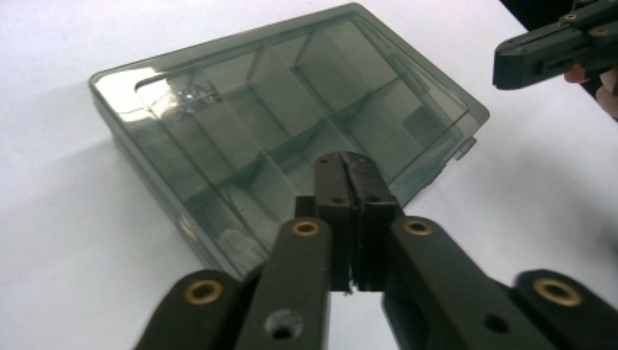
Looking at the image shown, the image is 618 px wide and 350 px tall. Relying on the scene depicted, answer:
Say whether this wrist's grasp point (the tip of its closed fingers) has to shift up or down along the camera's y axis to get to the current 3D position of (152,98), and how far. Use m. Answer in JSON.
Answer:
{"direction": "up", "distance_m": 0.039}

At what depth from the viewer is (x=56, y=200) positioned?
152 mm

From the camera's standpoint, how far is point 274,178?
16.4 cm

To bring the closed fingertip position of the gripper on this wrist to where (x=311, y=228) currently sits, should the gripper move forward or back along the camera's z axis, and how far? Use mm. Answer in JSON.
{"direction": "back", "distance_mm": 36}

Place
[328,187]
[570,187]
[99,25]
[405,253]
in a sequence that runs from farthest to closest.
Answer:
1. [570,187]
2. [99,25]
3. [328,187]
4. [405,253]

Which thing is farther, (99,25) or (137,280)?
(99,25)

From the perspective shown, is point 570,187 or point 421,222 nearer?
point 421,222

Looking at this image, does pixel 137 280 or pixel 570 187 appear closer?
pixel 137 280

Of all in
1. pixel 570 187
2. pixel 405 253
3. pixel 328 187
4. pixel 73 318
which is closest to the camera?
pixel 405 253

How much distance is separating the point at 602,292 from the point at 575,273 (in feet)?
0.112

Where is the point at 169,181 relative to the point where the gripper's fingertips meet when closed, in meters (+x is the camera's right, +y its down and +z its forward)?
(-0.071, 0.001, 0.027)

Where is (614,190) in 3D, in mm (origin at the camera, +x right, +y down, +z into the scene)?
(366, 18, 377)

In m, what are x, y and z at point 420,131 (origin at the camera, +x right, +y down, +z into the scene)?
(0.077, -0.030, 0.219)

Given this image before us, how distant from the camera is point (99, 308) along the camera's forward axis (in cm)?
14.1

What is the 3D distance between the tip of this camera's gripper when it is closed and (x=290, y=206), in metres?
0.057

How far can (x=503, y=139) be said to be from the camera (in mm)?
331

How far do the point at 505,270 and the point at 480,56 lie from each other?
0.267 m

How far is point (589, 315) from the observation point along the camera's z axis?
5.1 cm

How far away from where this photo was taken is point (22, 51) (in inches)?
6.87

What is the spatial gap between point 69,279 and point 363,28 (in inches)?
9.65

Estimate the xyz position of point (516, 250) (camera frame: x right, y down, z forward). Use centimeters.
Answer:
(17.7, 6.4, 26.8)

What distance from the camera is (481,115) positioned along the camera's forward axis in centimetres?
24.2

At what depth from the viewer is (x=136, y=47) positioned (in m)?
0.205

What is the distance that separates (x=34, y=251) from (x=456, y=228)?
265 millimetres

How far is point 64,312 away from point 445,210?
248 mm

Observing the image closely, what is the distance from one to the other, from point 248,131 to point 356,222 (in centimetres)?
10.4

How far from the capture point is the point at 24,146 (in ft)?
0.511
